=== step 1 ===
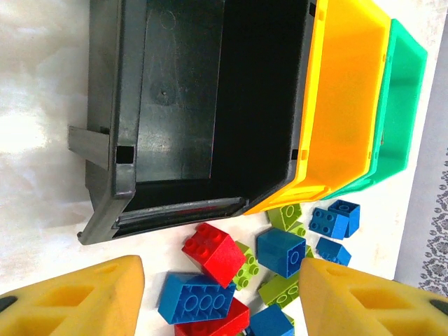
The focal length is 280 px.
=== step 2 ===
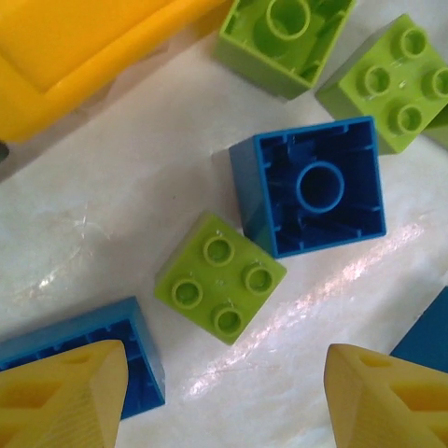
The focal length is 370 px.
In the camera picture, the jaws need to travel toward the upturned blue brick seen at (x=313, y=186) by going up.
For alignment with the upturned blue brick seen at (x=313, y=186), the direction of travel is right.
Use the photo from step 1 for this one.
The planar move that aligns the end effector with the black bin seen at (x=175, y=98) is 3.4 centimeters left and 3.1 centimeters up.
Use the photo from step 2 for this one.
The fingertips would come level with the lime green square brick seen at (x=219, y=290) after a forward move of 2.6 centimeters.
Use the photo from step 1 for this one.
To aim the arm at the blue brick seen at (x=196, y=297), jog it 1.9 centimeters left and 11.7 centimeters down.
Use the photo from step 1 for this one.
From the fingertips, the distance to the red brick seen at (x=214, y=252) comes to 12.5 centimeters.
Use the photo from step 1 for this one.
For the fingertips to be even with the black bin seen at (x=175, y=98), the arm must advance 13.6 centimeters.
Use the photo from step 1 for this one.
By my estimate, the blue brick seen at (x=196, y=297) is 22.0 centimeters from the camera.
